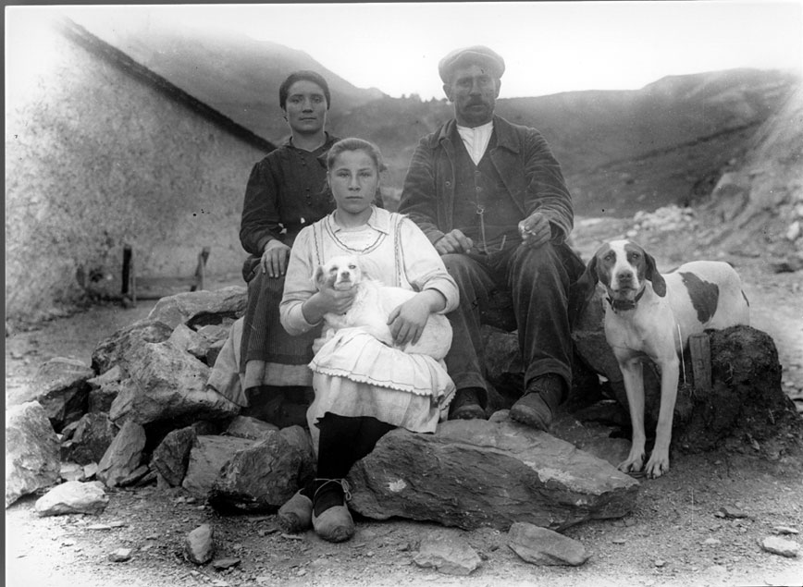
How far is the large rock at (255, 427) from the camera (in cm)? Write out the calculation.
Endpoints: (231, 420), (278, 429)
Physical span ~ 23.3 cm
Span in pixels = sqrt((278 - 231)**2 + (429 - 420)**2) = 48 px
Focal length ~ 710 px
Distance = focal length * physical span / span in pixels = 710 * 23.3 / 48 = 344.6 cm
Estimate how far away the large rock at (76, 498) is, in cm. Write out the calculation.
Endpoints: (35, 501), (109, 498)
Physical span ~ 33.7 cm
Span in pixels = sqrt((109 - 35)**2 + (501 - 498)**2) = 74 px
Distance = focal length * physical span / span in pixels = 710 * 33.7 / 74 = 323.3 cm
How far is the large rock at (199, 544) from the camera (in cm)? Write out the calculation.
Endpoints: (202, 523), (202, 565)
Physical span ~ 17.2 cm
Span in pixels = 565 - 523 = 42 px
Distance = focal length * physical span / span in pixels = 710 * 17.2 / 42 = 290.8 cm
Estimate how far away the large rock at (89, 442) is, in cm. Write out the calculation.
Endpoints: (63, 434), (116, 434)
Physical span ~ 27.6 cm
Span in pixels = 116 - 63 = 53 px
Distance = focal length * physical span / span in pixels = 710 * 27.6 / 53 = 369.7 cm
